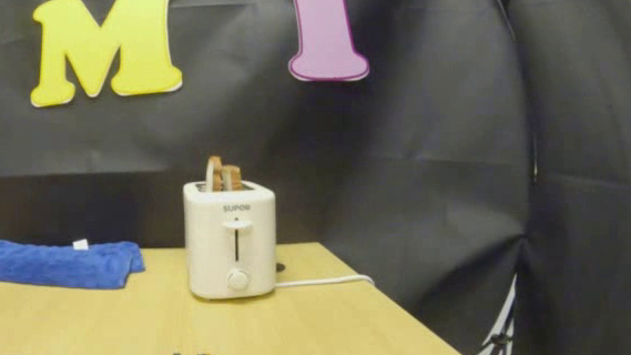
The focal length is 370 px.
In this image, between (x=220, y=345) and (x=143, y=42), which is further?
(x=143, y=42)

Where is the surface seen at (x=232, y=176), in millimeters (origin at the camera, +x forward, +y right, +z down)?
(566, -129, -2)

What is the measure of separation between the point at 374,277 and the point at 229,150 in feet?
1.44

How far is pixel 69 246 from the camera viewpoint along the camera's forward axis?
0.62 meters

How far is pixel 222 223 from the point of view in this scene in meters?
0.47

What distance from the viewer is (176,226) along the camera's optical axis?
722 mm

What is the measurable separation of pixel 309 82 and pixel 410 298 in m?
0.56

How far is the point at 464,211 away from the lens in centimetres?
75.9

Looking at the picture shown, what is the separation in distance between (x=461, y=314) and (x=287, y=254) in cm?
46.7

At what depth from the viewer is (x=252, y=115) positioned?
717 mm

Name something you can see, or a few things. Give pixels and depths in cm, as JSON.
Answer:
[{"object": "white toaster", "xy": [231, 236], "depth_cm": 47.1}, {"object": "blue cloth", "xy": [53, 261], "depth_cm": 51.7}]

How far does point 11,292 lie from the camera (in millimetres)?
385

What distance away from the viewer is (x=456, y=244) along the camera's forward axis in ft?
2.50

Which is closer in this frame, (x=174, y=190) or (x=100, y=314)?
(x=100, y=314)

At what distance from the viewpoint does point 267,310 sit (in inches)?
17.77

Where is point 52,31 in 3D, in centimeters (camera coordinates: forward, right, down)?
(65.5, -57.7, -44.1)

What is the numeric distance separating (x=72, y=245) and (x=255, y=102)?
1.813 feet
